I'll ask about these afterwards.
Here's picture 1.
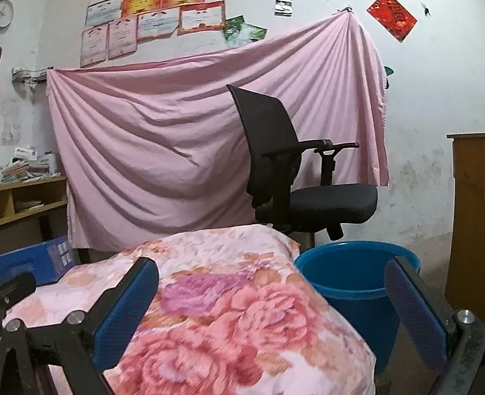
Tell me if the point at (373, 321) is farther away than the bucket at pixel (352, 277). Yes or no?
no

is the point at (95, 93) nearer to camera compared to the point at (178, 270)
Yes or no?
no

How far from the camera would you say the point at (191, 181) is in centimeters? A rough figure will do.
131

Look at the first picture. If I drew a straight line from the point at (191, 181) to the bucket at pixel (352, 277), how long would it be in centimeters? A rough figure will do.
93

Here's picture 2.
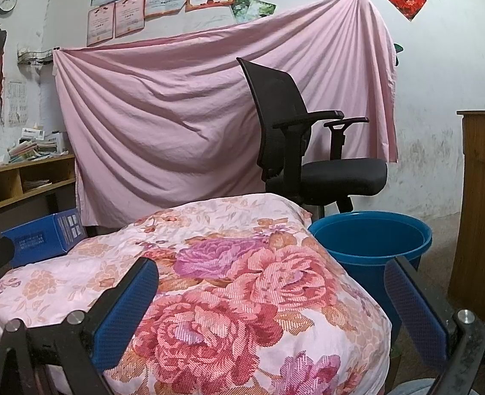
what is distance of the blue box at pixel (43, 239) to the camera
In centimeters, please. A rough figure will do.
38

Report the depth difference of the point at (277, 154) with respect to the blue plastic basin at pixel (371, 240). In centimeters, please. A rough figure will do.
44

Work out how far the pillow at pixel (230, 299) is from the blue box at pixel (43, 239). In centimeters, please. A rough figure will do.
37

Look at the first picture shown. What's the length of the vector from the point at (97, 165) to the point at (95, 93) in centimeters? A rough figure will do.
40

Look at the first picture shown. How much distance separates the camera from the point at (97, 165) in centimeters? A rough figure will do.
126

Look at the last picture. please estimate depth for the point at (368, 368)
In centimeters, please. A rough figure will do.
19

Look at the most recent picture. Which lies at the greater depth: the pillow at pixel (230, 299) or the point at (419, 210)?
point at (419, 210)

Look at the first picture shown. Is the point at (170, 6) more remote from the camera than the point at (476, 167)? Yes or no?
yes

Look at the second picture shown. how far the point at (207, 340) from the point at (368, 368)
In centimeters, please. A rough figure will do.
15

